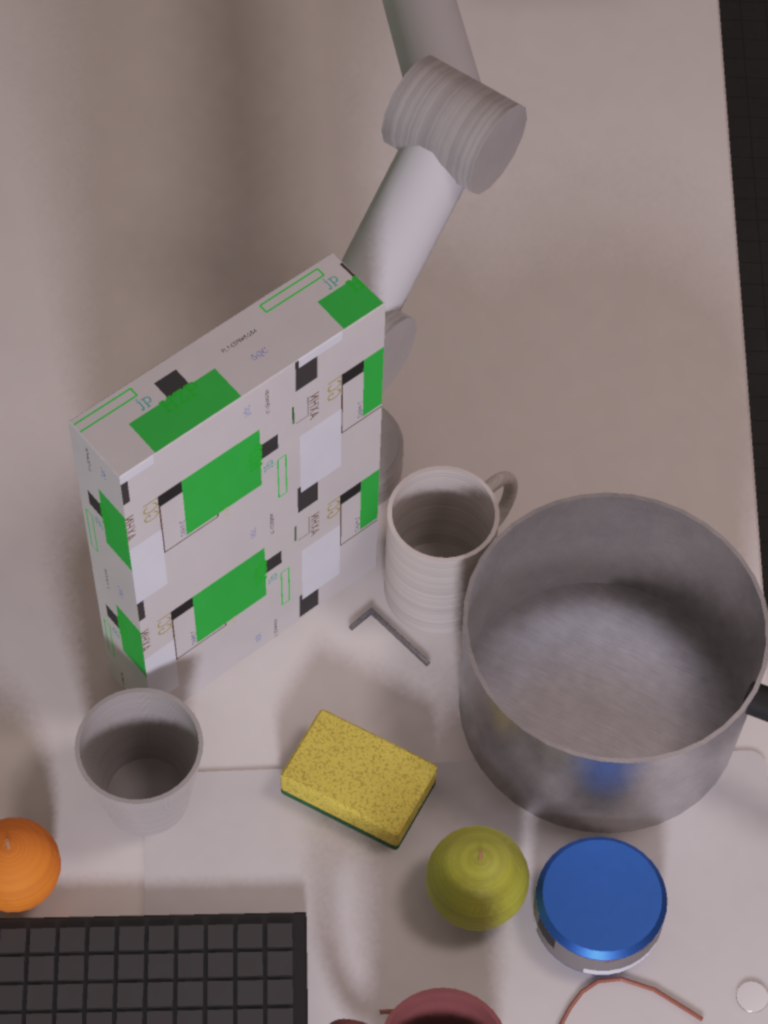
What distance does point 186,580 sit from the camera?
1.509m

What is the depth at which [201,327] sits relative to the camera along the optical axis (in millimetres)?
1803

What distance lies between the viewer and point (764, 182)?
2984 mm

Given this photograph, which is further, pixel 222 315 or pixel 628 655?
pixel 222 315

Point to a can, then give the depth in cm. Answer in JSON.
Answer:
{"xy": [599, 905], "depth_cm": 152.7}

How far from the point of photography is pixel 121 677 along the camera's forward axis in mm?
1628

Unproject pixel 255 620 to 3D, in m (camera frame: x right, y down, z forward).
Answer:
(-0.088, 0.074, 1.623)

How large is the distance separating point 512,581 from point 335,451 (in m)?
0.191

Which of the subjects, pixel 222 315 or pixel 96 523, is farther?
pixel 222 315

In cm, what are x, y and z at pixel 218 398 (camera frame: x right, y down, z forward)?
(-9.7, -6.6, 139.0)

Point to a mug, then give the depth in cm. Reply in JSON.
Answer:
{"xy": [440, 529], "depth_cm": 168.8}

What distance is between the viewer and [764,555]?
270.0 centimetres

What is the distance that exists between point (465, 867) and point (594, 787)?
9.8 cm

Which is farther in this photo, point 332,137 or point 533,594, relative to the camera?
point 332,137

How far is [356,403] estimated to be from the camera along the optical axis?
1495 mm

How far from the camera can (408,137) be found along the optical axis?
154.6 cm

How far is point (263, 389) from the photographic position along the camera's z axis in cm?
140.1

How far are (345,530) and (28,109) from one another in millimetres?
516

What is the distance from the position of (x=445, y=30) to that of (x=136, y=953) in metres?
0.639
